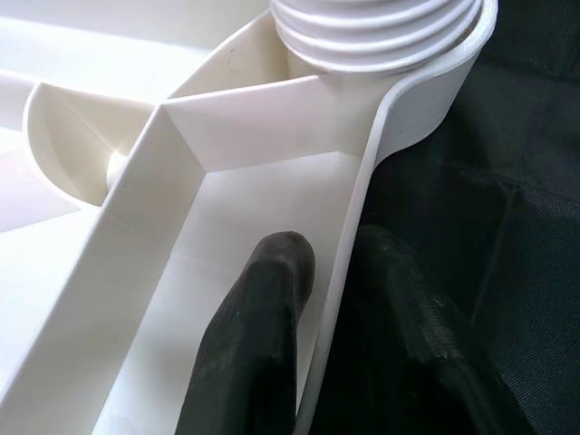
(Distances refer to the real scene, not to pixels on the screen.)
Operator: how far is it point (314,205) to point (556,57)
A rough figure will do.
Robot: 9 centimeters
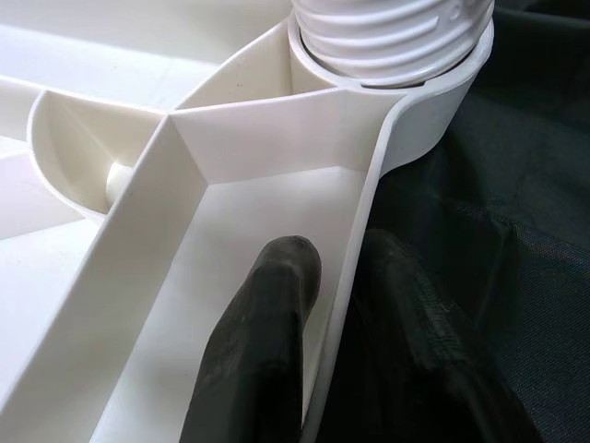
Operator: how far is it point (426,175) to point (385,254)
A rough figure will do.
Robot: 6 centimeters
